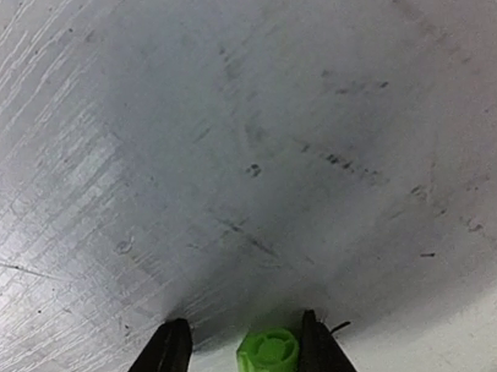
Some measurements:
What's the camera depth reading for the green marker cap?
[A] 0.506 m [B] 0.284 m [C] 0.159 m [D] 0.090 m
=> D
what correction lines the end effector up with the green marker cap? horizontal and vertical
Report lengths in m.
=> right by 0.004 m; down by 0.001 m
